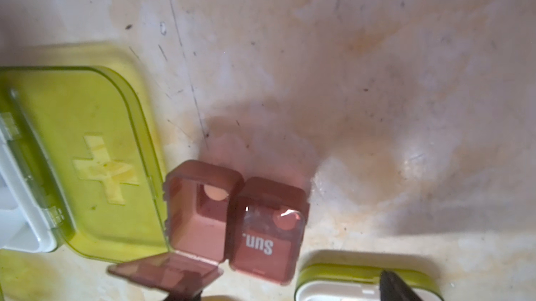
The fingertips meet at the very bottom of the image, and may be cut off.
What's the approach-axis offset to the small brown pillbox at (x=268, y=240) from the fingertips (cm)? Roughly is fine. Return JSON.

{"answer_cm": 1}

